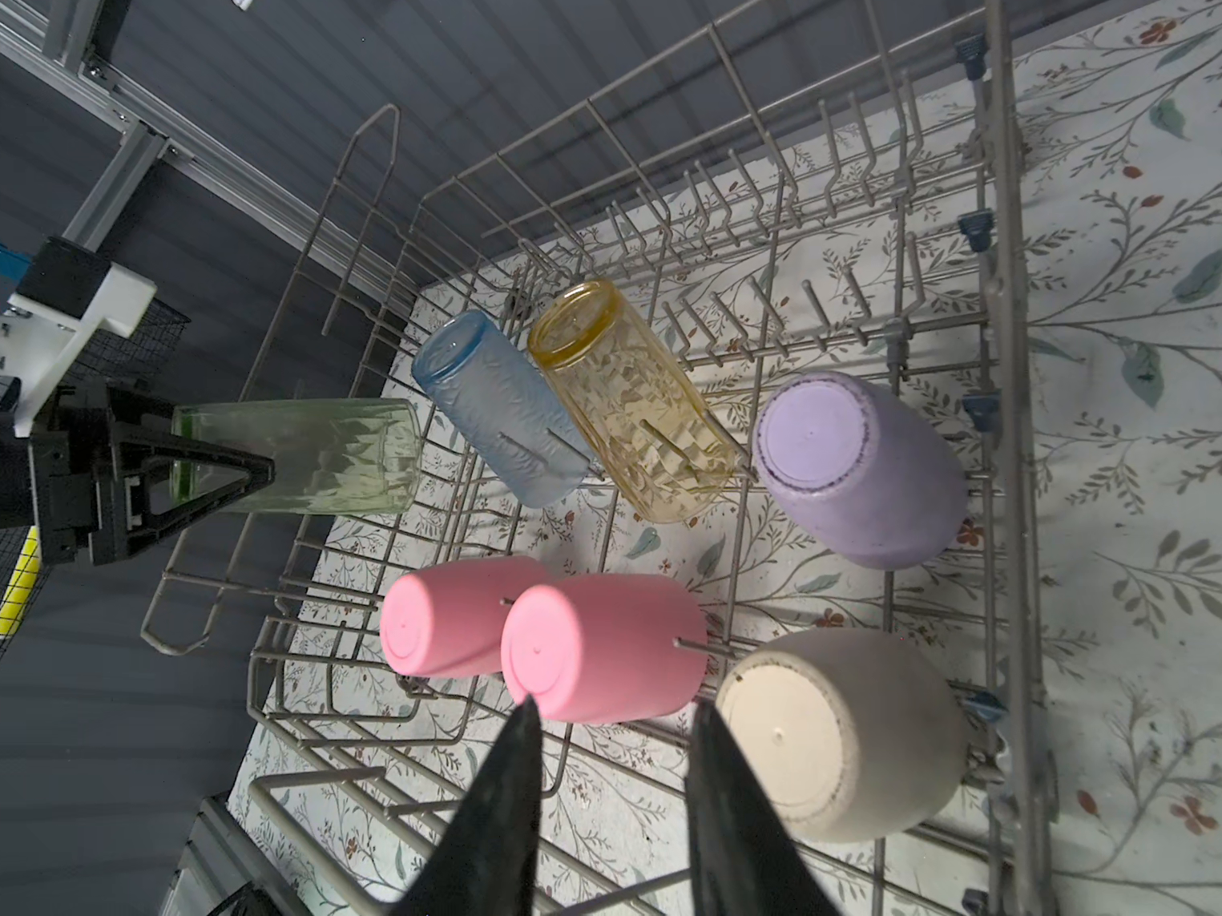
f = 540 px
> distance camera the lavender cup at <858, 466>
204mm
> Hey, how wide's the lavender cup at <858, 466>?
62mm
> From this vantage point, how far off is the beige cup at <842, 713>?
175mm
